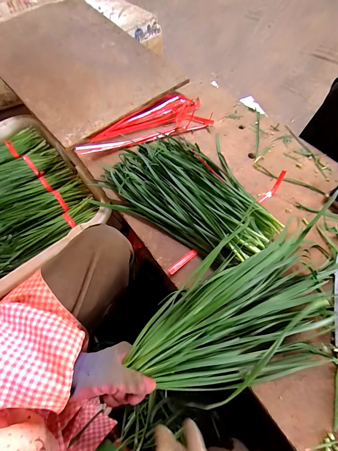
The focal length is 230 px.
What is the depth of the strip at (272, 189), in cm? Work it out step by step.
Edges: (286, 171), (259, 203)
True size ≈ 9.2 cm
Size in the image = √((286 - 259)² + (203 - 171)²) = 42 px
Distance = focal length × true size / size in the image = 230 × 9.2 / 42 = 50.4 cm
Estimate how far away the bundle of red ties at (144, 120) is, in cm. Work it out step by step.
Edges: (75, 151), (210, 118)
True size ≈ 38.0 cm
Size in the image = √((210 - 75)² + (151 - 118)²) = 139 px
Distance = focal length × true size / size in the image = 230 × 38.0 / 139 = 62.9 cm
